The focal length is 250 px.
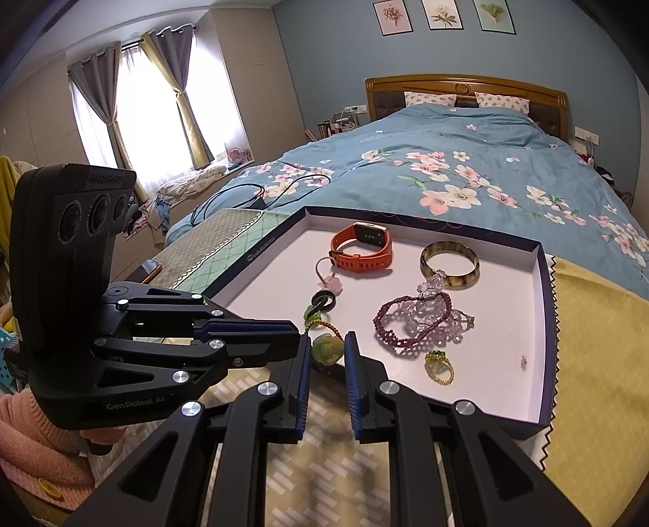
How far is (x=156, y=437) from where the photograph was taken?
5.0 cm

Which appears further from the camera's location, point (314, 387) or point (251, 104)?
point (251, 104)

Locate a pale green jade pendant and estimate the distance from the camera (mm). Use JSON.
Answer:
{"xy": [326, 351], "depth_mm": 125}

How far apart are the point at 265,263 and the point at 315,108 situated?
2823 mm

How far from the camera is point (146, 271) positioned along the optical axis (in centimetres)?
35.5

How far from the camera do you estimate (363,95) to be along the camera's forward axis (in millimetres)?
1951

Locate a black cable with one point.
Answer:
(251,195)

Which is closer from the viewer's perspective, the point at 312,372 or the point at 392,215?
the point at 312,372

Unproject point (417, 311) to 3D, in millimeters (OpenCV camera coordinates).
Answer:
(76, 25, 195)

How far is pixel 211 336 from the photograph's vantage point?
0.116m

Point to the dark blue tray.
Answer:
(543, 324)

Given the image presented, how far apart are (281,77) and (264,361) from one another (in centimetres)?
307.9

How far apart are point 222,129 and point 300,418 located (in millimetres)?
2914

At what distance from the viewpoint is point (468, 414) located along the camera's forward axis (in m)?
0.060

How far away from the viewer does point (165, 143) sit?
180.7cm

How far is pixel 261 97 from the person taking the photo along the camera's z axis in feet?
6.667

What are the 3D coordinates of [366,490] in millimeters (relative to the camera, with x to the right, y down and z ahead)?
(24, 123, 106)

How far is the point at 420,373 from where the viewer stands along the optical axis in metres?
0.157

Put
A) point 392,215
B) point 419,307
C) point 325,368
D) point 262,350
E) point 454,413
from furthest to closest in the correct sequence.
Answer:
point 392,215
point 419,307
point 325,368
point 262,350
point 454,413

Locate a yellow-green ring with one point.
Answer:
[438,365]

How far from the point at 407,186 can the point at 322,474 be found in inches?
20.87
